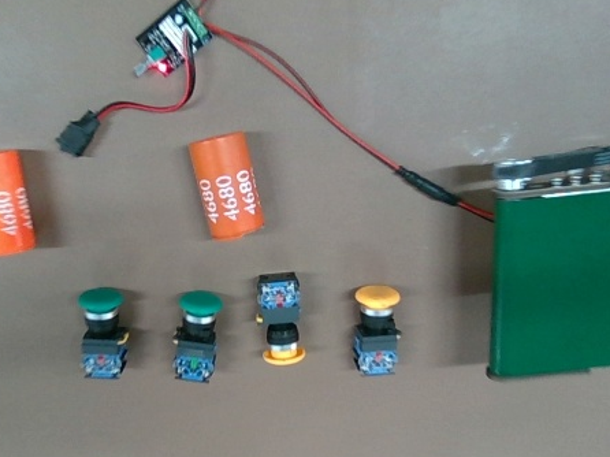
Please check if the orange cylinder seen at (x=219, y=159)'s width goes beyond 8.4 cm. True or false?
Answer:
false
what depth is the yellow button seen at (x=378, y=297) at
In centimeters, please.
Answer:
46.1 cm
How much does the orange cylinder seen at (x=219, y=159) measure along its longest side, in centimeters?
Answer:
7.7 cm
